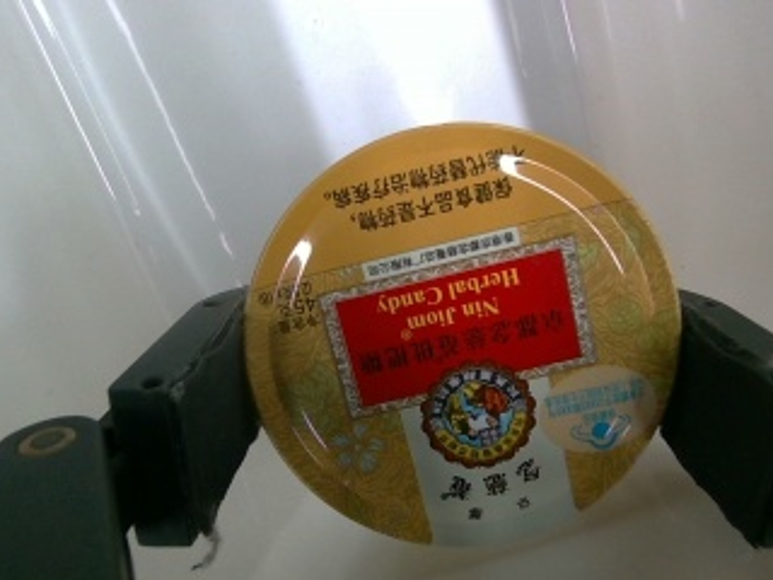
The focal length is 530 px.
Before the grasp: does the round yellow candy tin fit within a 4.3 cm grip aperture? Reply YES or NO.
NO

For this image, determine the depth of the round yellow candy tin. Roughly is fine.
8 cm

